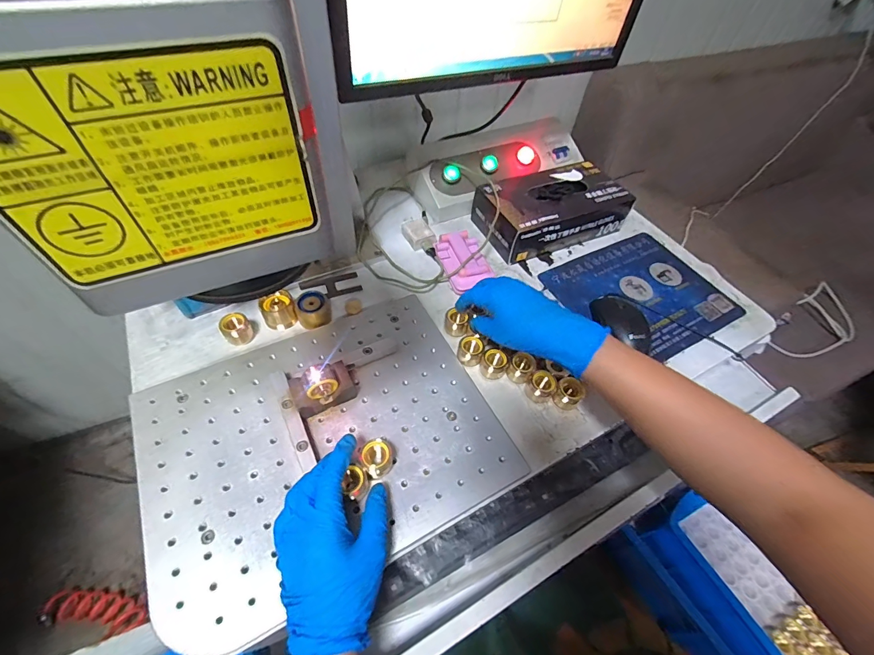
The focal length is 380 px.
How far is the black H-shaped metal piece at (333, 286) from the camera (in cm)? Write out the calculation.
Endpoints: (299, 288), (358, 277)
True size ≈ 8.2 cm
Size in pixels = sqrt((358 - 299)^2 + (288 - 277)^2) = 60 px
Distance from the camera = focal length * true size / size in pixels = 380 * 8.2 / 60 = 51.9 cm
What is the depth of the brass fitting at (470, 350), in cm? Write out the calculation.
Endpoints: (470, 335), (470, 366)
True size ≈ 3.8 cm
Size in pixels = 366 - 335 = 31 px
Distance from the camera = focal length * true size / size in pixels = 380 * 3.8 / 31 = 46.6 cm
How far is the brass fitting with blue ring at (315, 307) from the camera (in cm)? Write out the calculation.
Endpoints: (313, 290), (313, 329)
True size ≈ 4.9 cm
Size in pixels = 329 - 290 = 39 px
Distance from the camera = focal length * true size / size in pixels = 380 * 4.9 / 39 = 47.7 cm
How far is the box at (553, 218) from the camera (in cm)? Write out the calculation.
Endpoints: (482, 234), (630, 192)
True size ≈ 24.7 cm
Size in pixels = sqrt((630 - 482)^2 + (234 - 192)^2) = 154 px
Distance from the camera = focal length * true size / size in pixels = 380 * 24.7 / 154 = 60.9 cm
